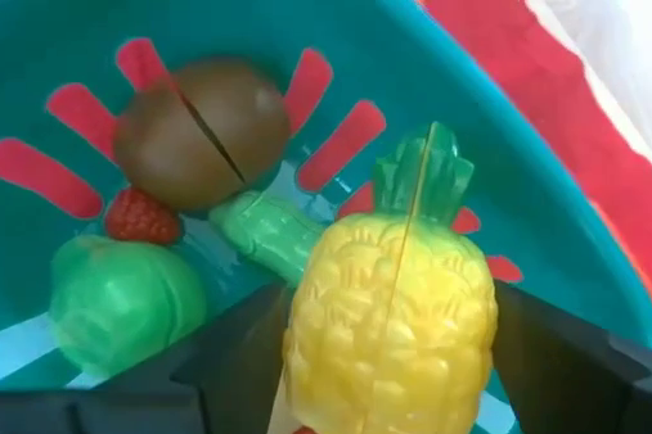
The distance between the lens and the red strawberry at pixel column 142, row 220 is 166 mm.
To center the red strawberry at pixel column 142, row 220 on the tool axis, the gripper moves 96 mm left and 1 mm up.
The side-to-side move that centers the gripper on the yellow toy pineapple at pixel column 387, row 339 is 4 mm left.
From the lens, the yellow toy pineapple at pixel column 387, row 339 is about 86 mm away.
